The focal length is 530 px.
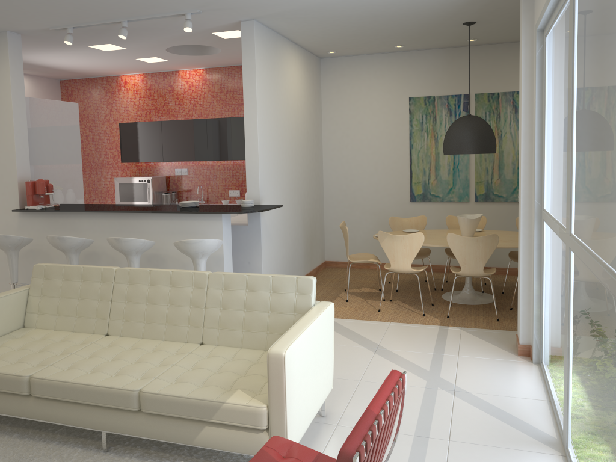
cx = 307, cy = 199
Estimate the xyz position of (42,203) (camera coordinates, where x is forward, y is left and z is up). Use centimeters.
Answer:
(608, 303, -5)

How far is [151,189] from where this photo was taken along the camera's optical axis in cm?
857

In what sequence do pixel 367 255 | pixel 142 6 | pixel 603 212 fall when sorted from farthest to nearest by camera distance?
pixel 367 255 → pixel 142 6 → pixel 603 212

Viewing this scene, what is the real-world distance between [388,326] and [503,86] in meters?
3.89

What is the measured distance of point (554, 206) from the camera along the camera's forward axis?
360 cm

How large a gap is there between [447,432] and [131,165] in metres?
7.37

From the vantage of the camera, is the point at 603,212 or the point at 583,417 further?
the point at 583,417

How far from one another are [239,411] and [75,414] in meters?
1.09

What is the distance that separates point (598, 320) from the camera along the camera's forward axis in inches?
89.0

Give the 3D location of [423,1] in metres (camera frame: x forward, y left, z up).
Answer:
(5.17, -1.12, 1.92)

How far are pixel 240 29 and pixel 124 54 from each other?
7.13 ft

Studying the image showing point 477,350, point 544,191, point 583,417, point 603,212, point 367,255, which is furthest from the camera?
point 367,255

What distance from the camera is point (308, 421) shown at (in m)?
3.10

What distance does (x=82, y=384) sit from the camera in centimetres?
312

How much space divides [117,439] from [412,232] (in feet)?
14.5

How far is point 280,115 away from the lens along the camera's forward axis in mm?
6413

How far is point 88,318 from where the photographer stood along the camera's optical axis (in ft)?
13.1

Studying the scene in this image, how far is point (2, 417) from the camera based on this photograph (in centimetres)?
364

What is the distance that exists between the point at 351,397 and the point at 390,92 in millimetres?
4997

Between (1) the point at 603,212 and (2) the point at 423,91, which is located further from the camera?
(2) the point at 423,91

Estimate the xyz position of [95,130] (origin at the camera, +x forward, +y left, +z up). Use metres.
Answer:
(9.37, 3.73, 1.21)

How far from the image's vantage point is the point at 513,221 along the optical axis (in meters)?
7.38

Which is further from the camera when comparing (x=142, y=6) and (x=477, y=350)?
(x=142, y=6)
